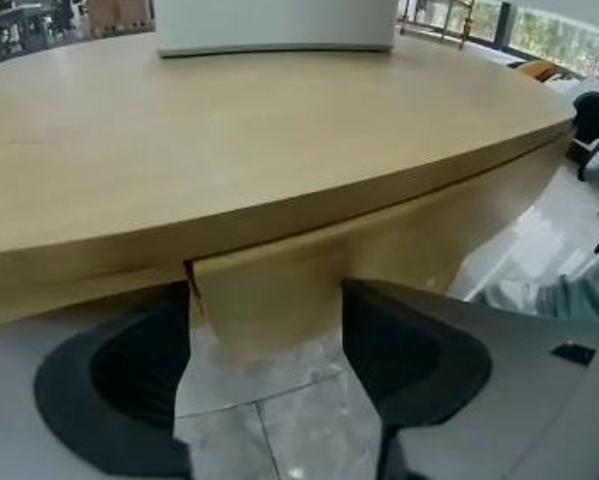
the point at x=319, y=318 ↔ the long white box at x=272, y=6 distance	9 in
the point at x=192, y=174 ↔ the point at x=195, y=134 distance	1 in
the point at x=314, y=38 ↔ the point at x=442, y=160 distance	8 in
